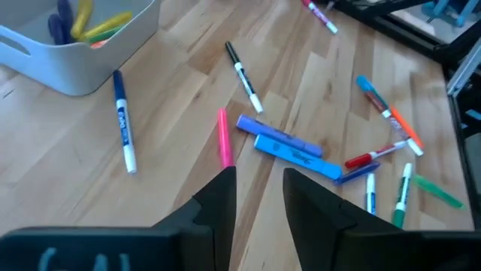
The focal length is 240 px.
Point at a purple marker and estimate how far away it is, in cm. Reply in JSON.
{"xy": [254, 127], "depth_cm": 31.5}
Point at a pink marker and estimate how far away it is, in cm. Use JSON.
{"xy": [318, 13], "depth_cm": 53.0}
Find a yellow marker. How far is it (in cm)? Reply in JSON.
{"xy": [83, 13], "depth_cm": 32.6}
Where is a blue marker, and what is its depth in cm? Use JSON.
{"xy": [121, 98], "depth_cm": 28.2}
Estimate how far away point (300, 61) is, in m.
0.431
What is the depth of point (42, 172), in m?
0.231
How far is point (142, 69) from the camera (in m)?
0.325
